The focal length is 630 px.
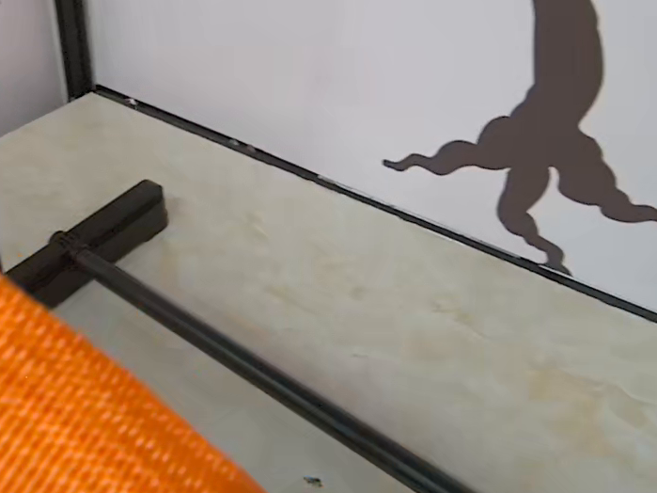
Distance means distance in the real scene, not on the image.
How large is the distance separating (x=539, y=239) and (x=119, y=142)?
46.4cm

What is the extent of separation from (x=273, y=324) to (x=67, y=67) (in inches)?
20.44

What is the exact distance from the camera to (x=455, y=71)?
62.7 cm

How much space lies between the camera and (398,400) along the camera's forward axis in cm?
49.4

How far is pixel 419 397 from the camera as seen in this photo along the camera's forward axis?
0.50 m

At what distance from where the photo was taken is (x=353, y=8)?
64.0cm

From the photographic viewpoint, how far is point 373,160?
2.319ft

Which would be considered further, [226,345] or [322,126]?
[322,126]

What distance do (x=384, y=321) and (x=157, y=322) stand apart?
191 mm

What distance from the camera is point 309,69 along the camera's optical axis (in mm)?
691

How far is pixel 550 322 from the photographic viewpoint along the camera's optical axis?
579 millimetres

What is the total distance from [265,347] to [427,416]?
129 mm

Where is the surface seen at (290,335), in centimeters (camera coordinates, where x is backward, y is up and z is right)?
(-52.6, -6.7, -3.6)

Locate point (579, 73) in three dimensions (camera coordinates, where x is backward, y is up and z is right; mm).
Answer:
(-584, 136, 200)

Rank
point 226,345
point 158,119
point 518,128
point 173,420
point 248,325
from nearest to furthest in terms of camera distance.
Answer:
1. point 173,420
2. point 226,345
3. point 248,325
4. point 518,128
5. point 158,119

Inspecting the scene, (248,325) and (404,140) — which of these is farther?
(404,140)

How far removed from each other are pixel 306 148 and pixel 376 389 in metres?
0.32

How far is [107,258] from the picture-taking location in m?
0.55

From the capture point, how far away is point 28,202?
24.32 inches

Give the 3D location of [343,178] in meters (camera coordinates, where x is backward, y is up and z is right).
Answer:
(-0.733, 0.073, 0.010)

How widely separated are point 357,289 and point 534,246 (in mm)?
195

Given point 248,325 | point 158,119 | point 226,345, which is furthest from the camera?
point 158,119
